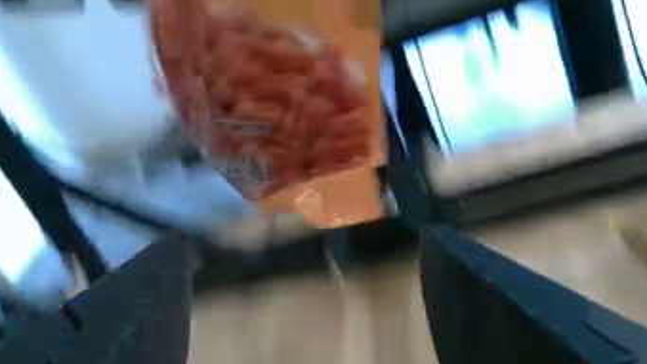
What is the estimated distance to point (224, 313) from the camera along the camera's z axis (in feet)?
2.424

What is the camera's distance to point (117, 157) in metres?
3.895

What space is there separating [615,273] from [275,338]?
330 mm

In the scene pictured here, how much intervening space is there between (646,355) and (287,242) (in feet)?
2.336

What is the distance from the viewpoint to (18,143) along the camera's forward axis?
67.8cm

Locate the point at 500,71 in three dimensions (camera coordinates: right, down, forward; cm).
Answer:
(82.6, -52.6, 299.8)

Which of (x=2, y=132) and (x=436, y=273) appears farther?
(x=2, y=132)

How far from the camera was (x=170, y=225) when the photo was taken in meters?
0.727

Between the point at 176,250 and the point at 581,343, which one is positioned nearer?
the point at 581,343

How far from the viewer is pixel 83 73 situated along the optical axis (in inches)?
144.91

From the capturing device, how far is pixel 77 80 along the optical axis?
3.681 m

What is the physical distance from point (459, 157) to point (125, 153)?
3.438 m

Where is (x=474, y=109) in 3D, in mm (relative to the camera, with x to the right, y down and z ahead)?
(658, -325, 2818)

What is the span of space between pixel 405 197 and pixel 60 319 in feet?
2.201

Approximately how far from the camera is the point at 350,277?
0.705 meters

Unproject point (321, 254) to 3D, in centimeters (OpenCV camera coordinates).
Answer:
(-0.5, 8.4, 73.2)

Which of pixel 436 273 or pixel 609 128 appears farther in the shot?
pixel 609 128

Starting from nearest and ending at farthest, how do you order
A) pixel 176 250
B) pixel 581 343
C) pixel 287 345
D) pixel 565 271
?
1. pixel 581 343
2. pixel 176 250
3. pixel 565 271
4. pixel 287 345

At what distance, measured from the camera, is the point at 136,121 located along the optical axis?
3.881 m

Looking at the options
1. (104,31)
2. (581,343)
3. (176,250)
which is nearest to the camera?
(581,343)

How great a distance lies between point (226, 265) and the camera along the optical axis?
2.573 feet

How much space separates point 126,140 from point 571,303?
13.261 ft

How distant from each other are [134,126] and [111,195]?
3.328m
